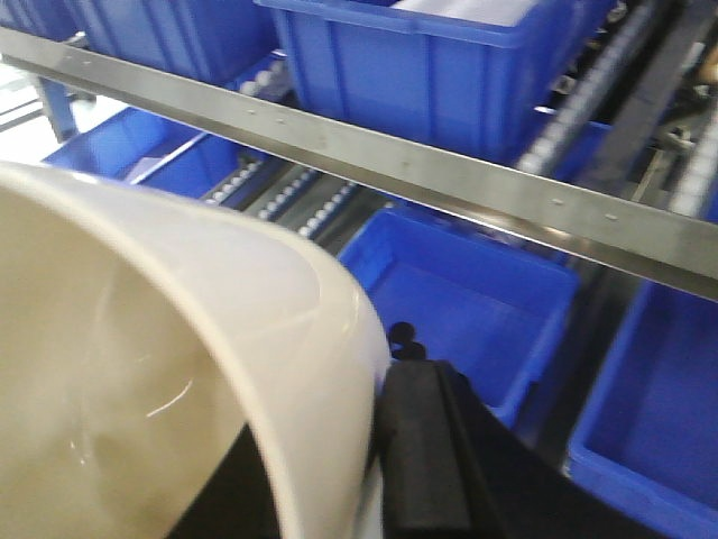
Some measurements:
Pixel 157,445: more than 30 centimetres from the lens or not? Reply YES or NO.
NO

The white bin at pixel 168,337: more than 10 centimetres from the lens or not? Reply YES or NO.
YES

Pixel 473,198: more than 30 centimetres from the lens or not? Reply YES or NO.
YES

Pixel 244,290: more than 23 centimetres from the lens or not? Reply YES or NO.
NO

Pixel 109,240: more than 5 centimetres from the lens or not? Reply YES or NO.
YES

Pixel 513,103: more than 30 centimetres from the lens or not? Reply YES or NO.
YES

